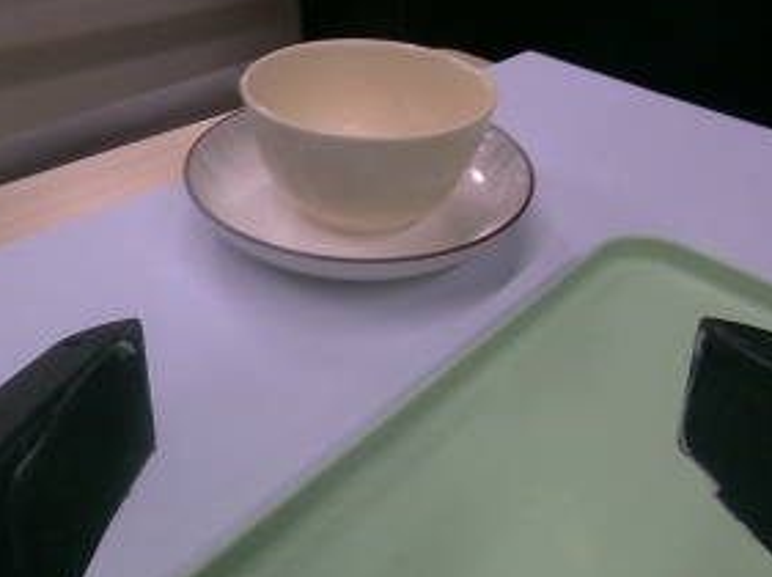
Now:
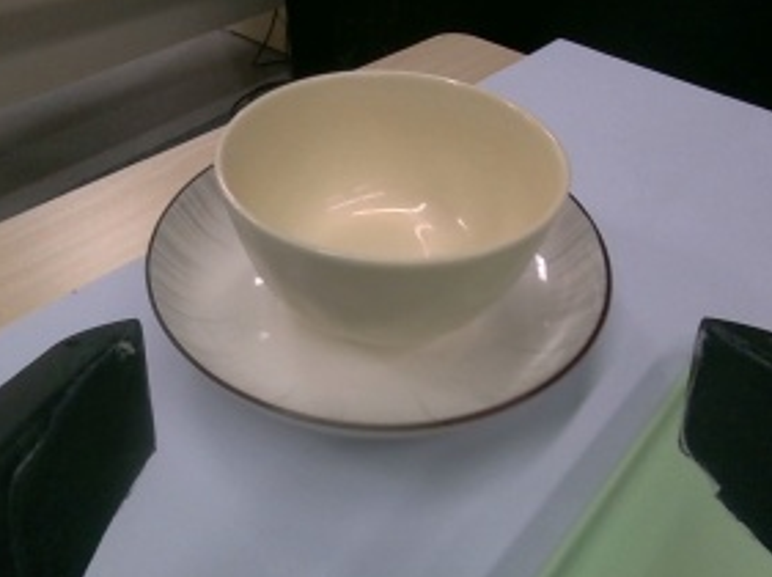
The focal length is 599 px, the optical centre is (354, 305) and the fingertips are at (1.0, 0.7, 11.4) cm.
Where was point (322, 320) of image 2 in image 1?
[321, 205]
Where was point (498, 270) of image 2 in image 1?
[445, 158]
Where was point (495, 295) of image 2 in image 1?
[444, 188]
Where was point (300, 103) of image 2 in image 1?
[306, 57]
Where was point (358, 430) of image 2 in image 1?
[347, 262]
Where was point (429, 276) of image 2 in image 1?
[398, 152]
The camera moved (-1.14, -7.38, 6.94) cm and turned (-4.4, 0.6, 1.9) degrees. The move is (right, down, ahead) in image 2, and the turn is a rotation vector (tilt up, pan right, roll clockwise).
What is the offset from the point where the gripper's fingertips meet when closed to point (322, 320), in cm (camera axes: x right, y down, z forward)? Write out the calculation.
Same point in image 1: (321, 205)
Lens distortion: small
With the camera's turn undone = (321, 205) rotated by (4.4, -0.6, -1.9) degrees = (310, 158)
Parallax in y = 158 − 320 = -162 px
Pixels from centre = 158 − 305 = -147 px
Depth = (focal length × move down − pixels from centre × move ahead) ÷ parallax = (599 × (-7.38) − (-147) × 6.94) ÷ (-162) = (-4420.62 − (-1020.18)) ÷ (-162) = -3400.44 ÷ (-162) = 21.0 cm
Right of the camera = (x − centre x) × depth ÷ focal length = (322 − 354) × 21.0 ÷ 599 = -1.1 cm
Down from the camera = (y − centre y) × depth ÷ focal length = (320 − 305) × 21.0 ÷ 599 = 0.5 cm
Offset = (right, down, depth) − fingertips = (-1.1, 0.5, 21.0) − (1.0, 0.7, 11.4) = (-2.1, -0.2, 9.6) cm
If I closed now, would that point be between the fingertips? no
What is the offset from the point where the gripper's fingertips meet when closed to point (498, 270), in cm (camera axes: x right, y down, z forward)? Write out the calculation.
Same point in image 1: (445, 158)
Lens distortion: small
With the camera's turn undone = (445, 158) rotated by (4.4, -0.6, -1.9) degrees = (435, 106)
Parallax in y = 106 − 270 = -164 px
Pixels from centre = 106 − 305 = -199 px
Depth = (focal length × move down − pixels from centre × move ahead) ÷ parallax = (599 × (-7.38) − (-199) × 6.94) ÷ (-164) = (-4420.62 − (-1381.06)) ÷ (-164) = -3039.56 ÷ (-164) = 18.5 cm
Right of the camera = (x − centre x) × depth ÷ focal length = (498 − 354) × 18.5 ÷ 599 = 4.4 cm
Down from the camera = (y − centre y) × depth ÷ focal length = (270 − 305) × 18.5 ÷ 599 = -1.1 cm
Offset = (right, down, depth) − fingertips = (4.4, -1.1, 18.5) − (1.0, 0.7, 11.4) = (3.4, -1.8, 7.1) cm
If I closed now, would that point be between the fingertips? no
